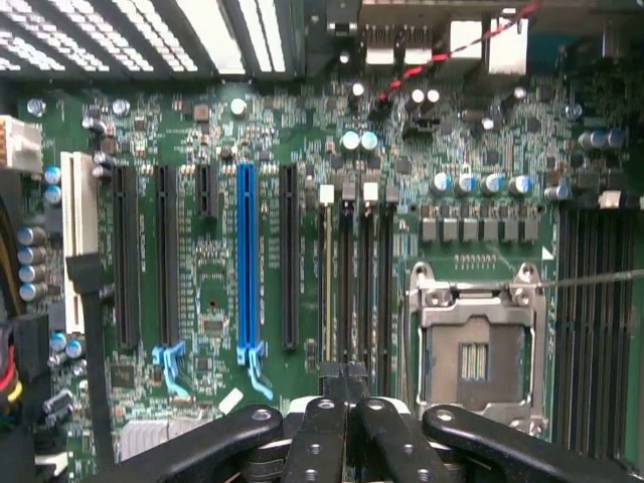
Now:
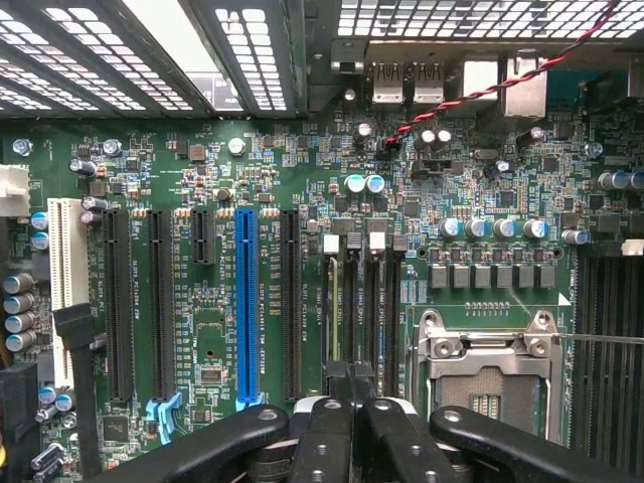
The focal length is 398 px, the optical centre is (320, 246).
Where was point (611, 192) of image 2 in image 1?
[590, 152]
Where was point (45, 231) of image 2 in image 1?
[58, 185]
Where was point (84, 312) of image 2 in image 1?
[93, 261]
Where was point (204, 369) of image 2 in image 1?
[207, 319]
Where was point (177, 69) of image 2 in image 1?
[185, 21]
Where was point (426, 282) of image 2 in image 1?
[417, 236]
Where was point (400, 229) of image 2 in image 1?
[393, 186]
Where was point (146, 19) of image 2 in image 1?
out of view
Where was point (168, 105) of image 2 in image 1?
[175, 64]
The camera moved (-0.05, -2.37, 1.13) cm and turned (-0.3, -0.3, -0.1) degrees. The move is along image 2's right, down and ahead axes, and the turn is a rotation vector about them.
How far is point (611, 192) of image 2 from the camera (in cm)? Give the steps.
Match in image 1: (590, 152)
Lens distortion: small
With the camera's turn undone = (590, 152) rotated by (0.3, 0.3, 0.1) degrees = (594, 150)
Disparity in y = 150 - 192 = -42 px
Pixels from centre = 150 - 246 = -96 px
Depth = (focal length * move down - pixels from centre * move ahead) / disparity = (398 * (-2.37) - (-96) * 1.13) / (-42) = (-943.26 - (-108.48)) / (-42) = -834.78 / (-42) = 19.9 cm
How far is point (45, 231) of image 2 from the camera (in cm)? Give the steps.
Match in image 1: (58, 185)
Lens distortion: small
With the camera's turn undone = (58, 185) rotated by (0.3, 0.3, 0.1) degrees = (61, 183)
Disparity in y = 183 - 231 = -48 px
Pixels from centre = 183 - 246 = -63 px
Depth = (focal length * move down - pixels from centre * move ahead) / disparity = (398 * (-2.37) - (-63) * 1.13) / (-48) = (-943.26 - (-71.19)) / (-48) = -872.07 / (-48) = 18.2 cm
